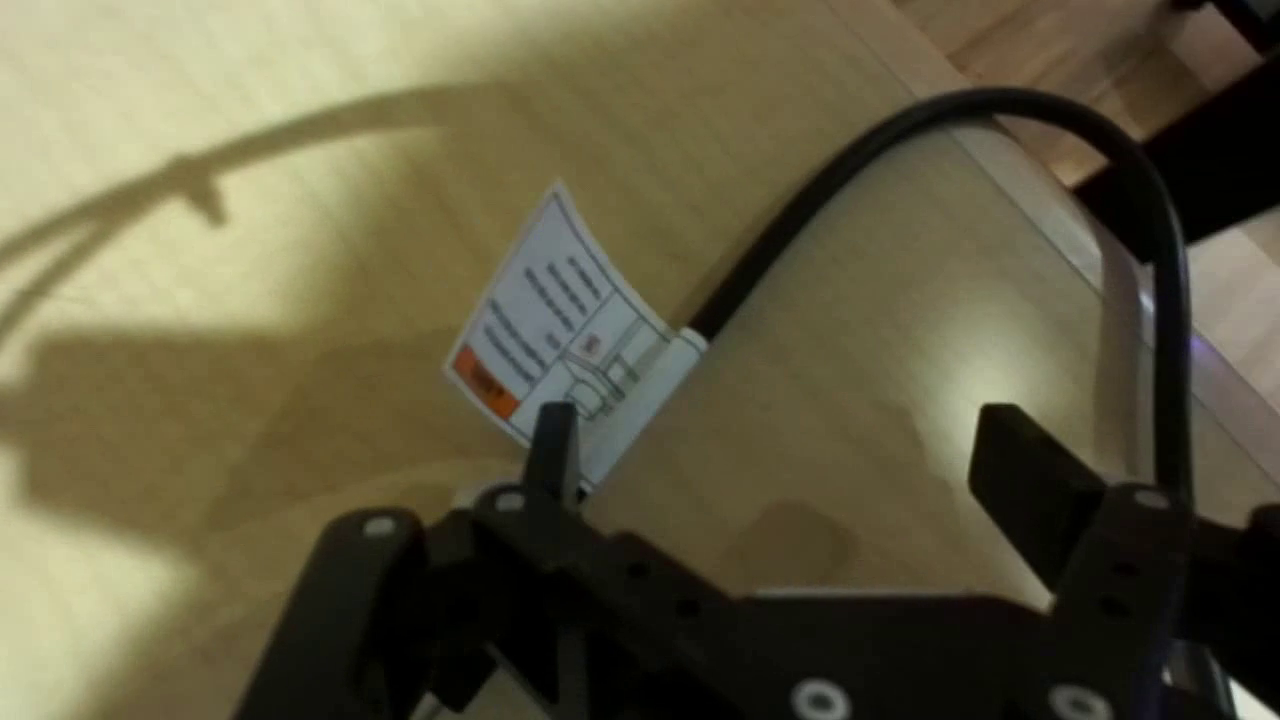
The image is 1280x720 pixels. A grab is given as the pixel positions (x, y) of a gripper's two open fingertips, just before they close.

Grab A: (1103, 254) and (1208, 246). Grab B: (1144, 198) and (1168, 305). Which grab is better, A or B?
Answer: A

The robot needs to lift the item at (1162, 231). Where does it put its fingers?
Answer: [[1064, 244], [1261, 301]]

